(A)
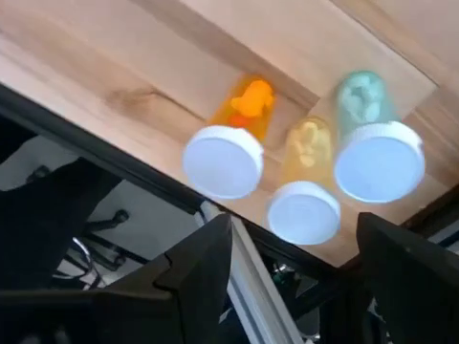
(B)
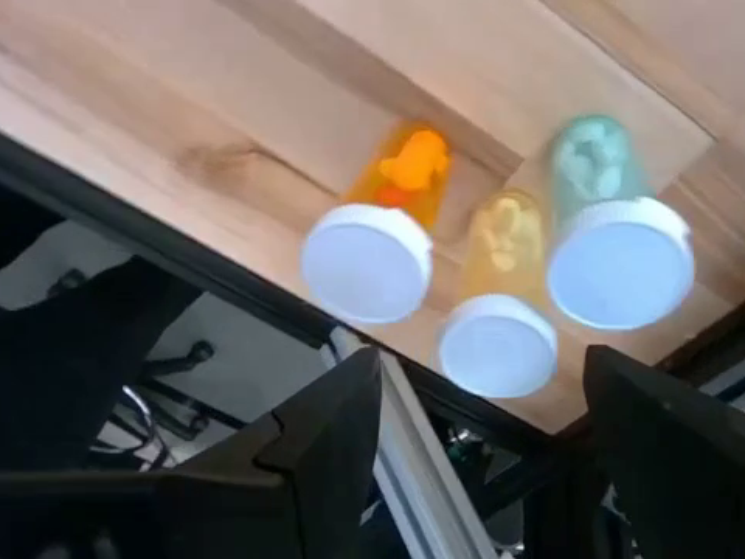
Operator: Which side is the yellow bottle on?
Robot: right
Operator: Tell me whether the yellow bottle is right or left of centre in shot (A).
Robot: right
